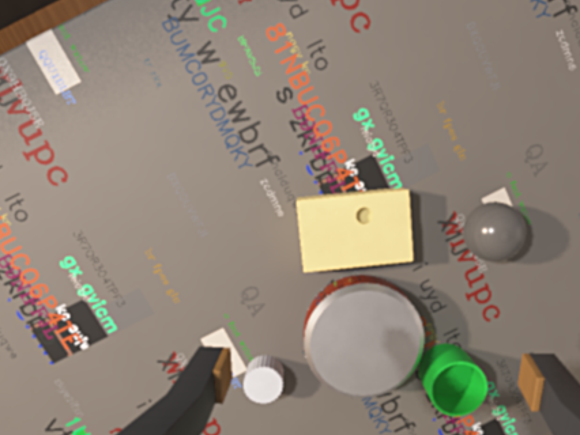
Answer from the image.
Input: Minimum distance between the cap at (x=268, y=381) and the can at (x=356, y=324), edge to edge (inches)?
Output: about 0.9 inches
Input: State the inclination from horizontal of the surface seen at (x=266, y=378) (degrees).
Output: about 0 deg
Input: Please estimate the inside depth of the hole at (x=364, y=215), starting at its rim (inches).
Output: about 0.3 inches
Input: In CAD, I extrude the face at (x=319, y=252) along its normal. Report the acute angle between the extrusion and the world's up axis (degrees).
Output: about 0 deg
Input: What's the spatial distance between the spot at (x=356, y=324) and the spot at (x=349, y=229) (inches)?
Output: about 2.6 inches
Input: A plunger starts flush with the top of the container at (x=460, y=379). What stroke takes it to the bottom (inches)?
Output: about 1.1 inches
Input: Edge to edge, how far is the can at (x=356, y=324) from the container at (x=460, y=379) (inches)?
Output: about 0.5 inches
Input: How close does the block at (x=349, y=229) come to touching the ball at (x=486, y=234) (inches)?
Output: about 1.5 inches
